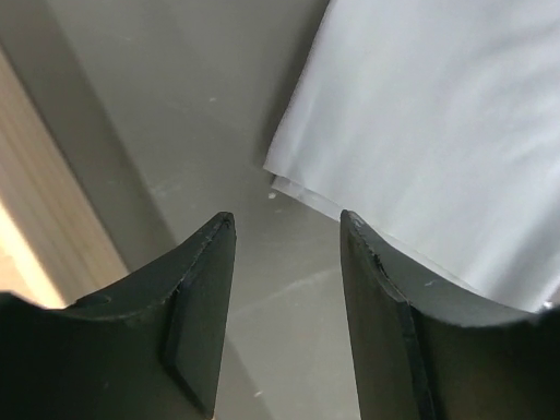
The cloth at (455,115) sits 7 inches from the camera.
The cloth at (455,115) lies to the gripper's right.
